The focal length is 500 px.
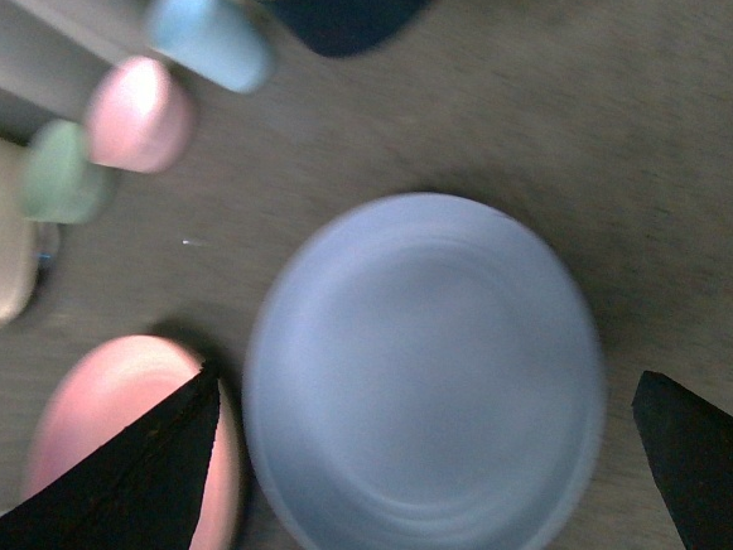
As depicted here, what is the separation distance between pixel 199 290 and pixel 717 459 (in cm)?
40.8

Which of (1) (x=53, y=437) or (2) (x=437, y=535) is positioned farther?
(1) (x=53, y=437)

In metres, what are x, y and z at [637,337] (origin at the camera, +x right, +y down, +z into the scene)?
(0.136, 0.031, 0.248)

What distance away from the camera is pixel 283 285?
34.3 centimetres

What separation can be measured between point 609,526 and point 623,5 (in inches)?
11.48

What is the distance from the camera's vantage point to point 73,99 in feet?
1.927

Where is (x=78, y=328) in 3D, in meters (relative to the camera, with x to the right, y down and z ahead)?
(-0.294, 0.055, 0.518)

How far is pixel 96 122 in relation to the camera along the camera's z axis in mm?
524

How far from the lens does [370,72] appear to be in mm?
392

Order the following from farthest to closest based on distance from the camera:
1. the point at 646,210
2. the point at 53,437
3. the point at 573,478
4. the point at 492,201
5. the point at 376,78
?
1. the point at 53,437
2. the point at 376,78
3. the point at 492,201
4. the point at 646,210
5. the point at 573,478

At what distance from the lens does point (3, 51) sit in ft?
1.712

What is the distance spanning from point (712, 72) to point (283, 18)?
28.3cm

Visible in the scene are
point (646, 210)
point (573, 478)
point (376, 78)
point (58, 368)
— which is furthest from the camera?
point (58, 368)

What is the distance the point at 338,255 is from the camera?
0.338 metres

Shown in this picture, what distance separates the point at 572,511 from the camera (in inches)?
9.57

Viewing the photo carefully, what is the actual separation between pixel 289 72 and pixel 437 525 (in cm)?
37.5

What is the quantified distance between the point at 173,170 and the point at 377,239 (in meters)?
0.274

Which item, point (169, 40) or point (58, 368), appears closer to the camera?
point (169, 40)

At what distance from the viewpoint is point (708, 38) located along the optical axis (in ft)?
0.871

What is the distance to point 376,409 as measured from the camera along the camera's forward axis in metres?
0.311

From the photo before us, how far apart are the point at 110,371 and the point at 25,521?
0.413m

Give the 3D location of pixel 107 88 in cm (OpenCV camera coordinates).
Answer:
(-26.9, -19.4, 52.6)

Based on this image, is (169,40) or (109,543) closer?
(109,543)
